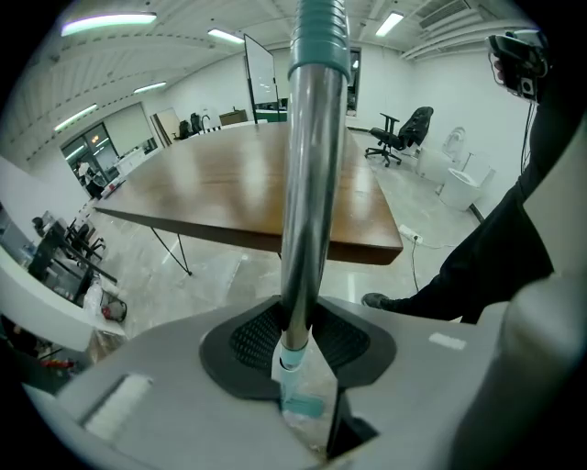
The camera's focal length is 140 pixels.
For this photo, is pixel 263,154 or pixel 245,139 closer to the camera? pixel 263,154
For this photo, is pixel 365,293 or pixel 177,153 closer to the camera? pixel 177,153
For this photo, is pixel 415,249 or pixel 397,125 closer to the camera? pixel 415,249
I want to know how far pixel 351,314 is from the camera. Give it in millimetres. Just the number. 70
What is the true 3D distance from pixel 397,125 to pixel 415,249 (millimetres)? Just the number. 4374
